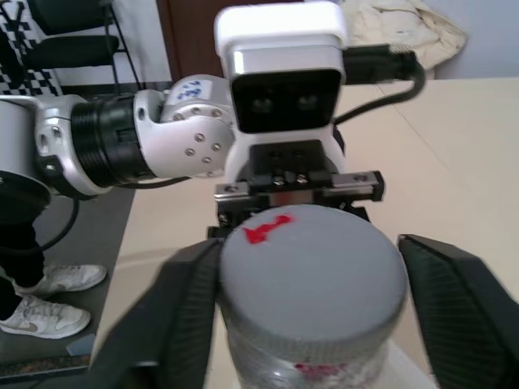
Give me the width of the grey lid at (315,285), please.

1.8 inches

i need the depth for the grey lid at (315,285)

3.5 inches

